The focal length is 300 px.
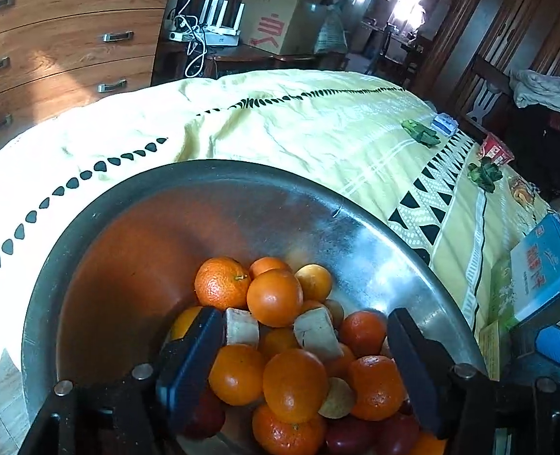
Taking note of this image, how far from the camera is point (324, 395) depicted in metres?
0.133

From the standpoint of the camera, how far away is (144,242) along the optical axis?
0.525 feet

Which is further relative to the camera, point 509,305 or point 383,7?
point 383,7

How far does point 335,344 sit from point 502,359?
217 millimetres

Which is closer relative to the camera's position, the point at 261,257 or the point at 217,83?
the point at 261,257

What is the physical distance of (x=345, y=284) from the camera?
0.841 ft

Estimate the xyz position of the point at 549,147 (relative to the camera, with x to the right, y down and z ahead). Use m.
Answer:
(1.370, -0.434, 1.031)

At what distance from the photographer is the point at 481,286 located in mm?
354

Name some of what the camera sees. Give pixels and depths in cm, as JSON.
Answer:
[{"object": "bowl", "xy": [358, 228], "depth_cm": 25.0}, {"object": "mandarins", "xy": [275, 296], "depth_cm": 17.6}]

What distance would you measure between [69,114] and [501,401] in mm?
475

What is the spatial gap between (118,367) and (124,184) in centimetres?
9.8

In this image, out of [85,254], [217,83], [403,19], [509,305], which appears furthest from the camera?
[403,19]

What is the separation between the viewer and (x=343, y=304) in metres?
0.252

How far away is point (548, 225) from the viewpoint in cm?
30.6

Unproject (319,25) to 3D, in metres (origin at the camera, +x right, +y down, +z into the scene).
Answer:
(0.210, -1.228, 1.500)

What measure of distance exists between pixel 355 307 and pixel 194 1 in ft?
4.848

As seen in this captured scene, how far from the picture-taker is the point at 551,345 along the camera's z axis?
0.184 m

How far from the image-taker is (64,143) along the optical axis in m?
0.268
